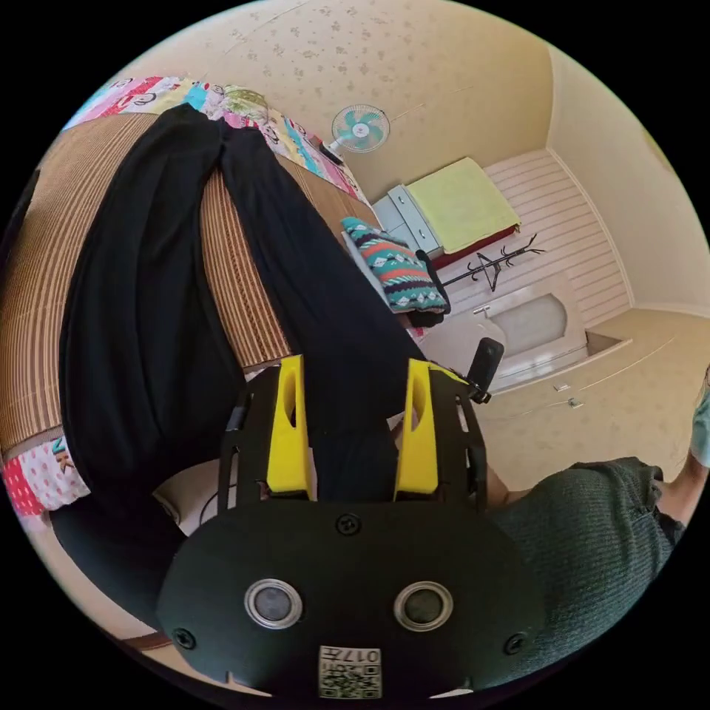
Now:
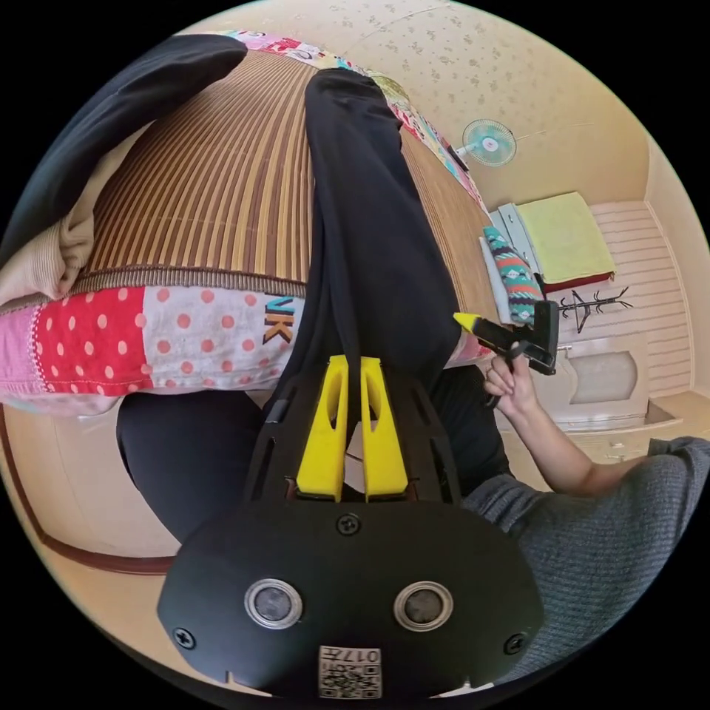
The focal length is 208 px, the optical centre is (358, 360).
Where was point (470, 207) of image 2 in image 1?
[335, 202]
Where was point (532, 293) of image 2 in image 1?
[408, 276]
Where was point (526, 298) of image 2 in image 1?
[400, 283]
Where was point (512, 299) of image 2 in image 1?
[386, 289]
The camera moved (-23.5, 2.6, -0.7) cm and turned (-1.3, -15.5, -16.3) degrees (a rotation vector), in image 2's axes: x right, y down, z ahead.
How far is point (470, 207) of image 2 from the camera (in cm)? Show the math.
Same point in image 1: (335, 202)
Lens distortion: too large to triangulate
Depth ≈ 73.8 cm
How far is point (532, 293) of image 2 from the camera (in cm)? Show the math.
Same point in image 1: (408, 276)
Lens distortion: too large to triangulate
Depth ≈ 60.6 cm
